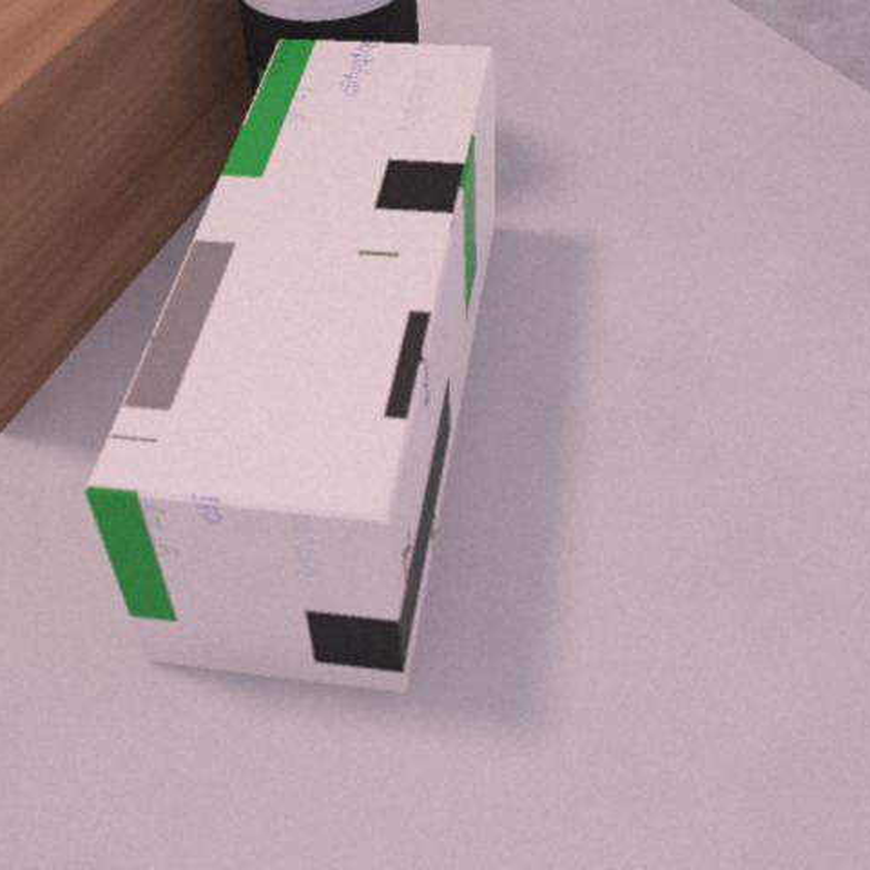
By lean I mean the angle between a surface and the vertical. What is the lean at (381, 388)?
~90 degrees

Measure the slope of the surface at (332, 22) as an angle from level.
~89 degrees

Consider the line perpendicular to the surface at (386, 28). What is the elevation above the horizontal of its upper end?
~0 degrees

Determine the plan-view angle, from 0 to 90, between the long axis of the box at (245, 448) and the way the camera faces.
~11 degrees

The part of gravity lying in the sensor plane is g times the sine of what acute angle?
~42 degrees

